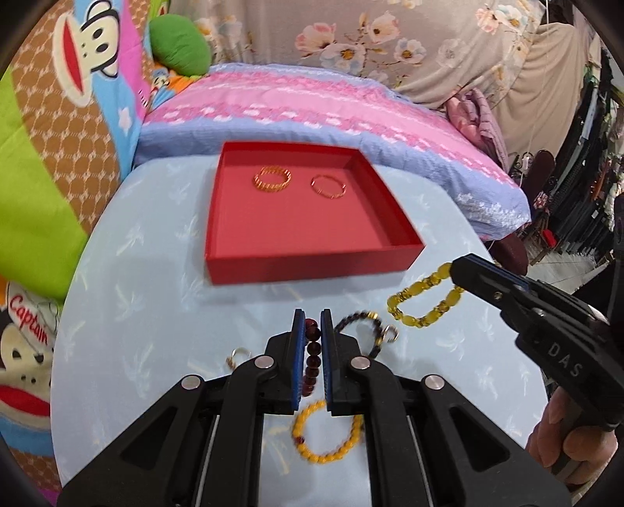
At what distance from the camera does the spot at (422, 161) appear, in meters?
0.514 m
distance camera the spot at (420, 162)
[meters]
0.513 m
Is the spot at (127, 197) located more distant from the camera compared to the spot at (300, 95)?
nope
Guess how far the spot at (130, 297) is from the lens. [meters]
0.203 m
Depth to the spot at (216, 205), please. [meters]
0.278 m
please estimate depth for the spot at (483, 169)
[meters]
0.642 m
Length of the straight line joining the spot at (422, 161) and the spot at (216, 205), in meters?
0.484 m
